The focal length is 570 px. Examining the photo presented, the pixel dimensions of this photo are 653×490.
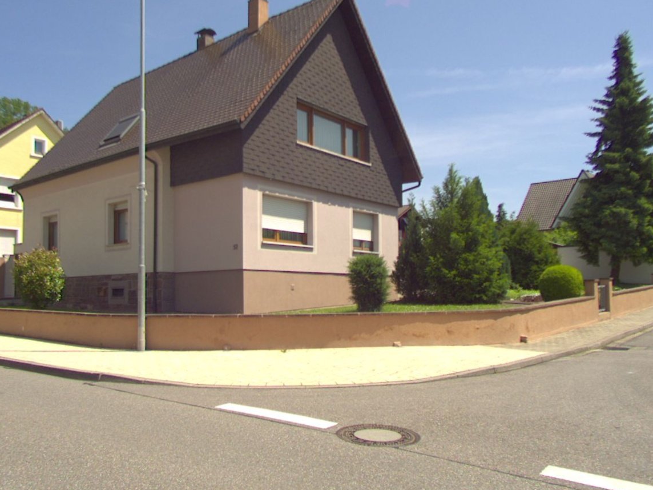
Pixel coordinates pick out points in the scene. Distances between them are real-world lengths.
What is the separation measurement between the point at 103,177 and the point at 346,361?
11592 mm

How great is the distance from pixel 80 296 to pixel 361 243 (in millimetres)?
9515

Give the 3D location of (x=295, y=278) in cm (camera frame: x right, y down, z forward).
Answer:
(-89, 91, 1596)

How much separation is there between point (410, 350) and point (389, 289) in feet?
9.83

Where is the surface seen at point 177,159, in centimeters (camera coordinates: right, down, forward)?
(-423, -235, 1581)

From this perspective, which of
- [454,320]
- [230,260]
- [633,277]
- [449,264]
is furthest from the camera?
[633,277]

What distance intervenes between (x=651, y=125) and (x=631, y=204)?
4.14 metres

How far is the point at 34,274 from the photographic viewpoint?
49.6ft

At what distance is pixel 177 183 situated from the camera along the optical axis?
15.8 m

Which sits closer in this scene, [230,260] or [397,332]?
[397,332]

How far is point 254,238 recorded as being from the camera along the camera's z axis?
14.6 metres

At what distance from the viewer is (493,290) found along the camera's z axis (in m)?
16.9

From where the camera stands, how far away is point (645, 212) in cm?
2965

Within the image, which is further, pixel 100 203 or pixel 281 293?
pixel 100 203

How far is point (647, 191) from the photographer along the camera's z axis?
3043cm

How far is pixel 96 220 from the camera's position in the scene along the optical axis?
58.0ft

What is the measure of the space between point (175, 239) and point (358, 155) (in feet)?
23.1

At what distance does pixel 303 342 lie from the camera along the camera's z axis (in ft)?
34.7

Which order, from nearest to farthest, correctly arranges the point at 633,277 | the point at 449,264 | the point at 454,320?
1. the point at 454,320
2. the point at 449,264
3. the point at 633,277

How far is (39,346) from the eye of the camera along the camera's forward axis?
1172cm

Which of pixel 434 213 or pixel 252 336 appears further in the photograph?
pixel 434 213

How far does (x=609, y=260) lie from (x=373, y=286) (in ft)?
77.4

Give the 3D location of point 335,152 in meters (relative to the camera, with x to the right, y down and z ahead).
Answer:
(0.24, -2.91, 18.76)
